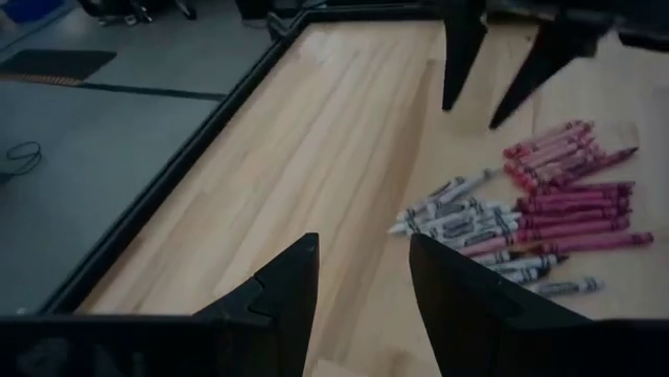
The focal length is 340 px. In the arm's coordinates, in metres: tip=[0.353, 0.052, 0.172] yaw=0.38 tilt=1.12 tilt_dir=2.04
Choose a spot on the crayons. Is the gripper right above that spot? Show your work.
Crayons: at (533, 214)
Where the gripper would land: below the image
Offset right in the image ≈ 0.134 m
Offset up in the image ≈ 0.128 m
Image right, in the arm's axes = (cos(yaw), sin(yaw)) = (cos(0.38), sin(0.38)) = (0.929, 0.371)
Image up, in the arm's axes = (-sin(yaw), cos(yaw)) = (-0.371, 0.929)
Move = offset right × image right + offset up × image up = 0.134 × (0.929, 0.371) + 0.128 × (-0.371, 0.929) = (0.077, 0.169) m
Goal = tip + move = (0.353, 0.052) + (0.077, 0.169) = (0.430, 0.221) m
Length of the move = √(0.077² + 0.169²) = 0.186 m
Lined up (within 0.02 m)? 0.186 ≥ 0.02, so no
